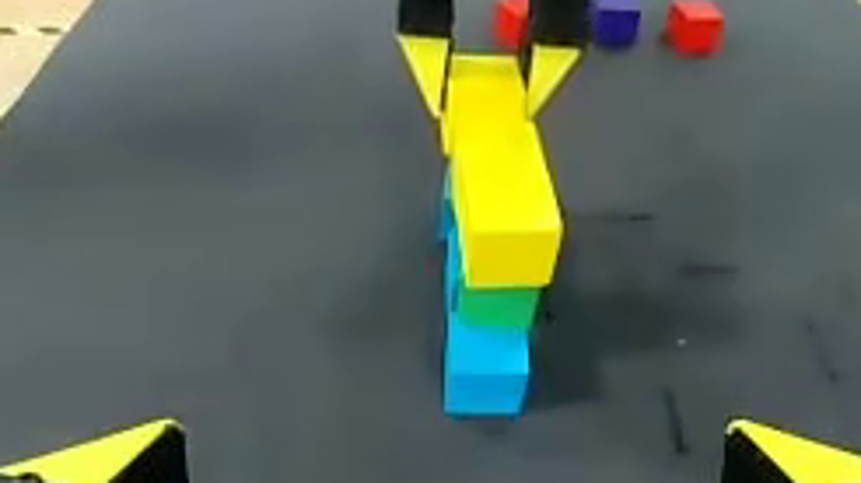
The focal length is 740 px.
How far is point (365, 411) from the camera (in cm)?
28.3
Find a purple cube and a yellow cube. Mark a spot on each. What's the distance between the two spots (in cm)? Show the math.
Purple cube: pixel (617, 15), depth ≈ 50.7 cm
Yellow cube: pixel (502, 180), depth ≈ 26.1 cm
Gap across the image ≈ 14.4 cm
Depth gap = 50.7 − 26.1 = 24.6 cm
Distance = √(gap across the image² + depth gap²) = √(14.4² + 24.6²) = 28.5 cm
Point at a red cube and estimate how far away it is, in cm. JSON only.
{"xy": [694, 22], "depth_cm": 51.0}
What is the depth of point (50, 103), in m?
0.423
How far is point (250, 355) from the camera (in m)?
0.298
